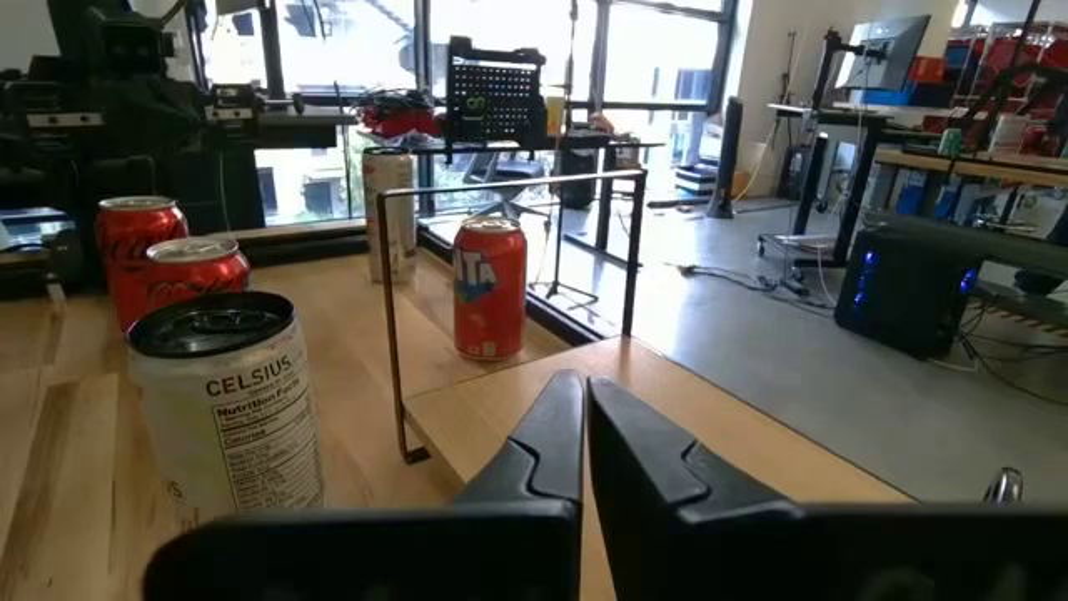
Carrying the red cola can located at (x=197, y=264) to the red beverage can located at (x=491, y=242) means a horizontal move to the right in the frame.
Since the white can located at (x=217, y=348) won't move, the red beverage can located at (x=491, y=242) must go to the left in the image to meet it.
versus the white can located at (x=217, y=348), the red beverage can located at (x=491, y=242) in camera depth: farther
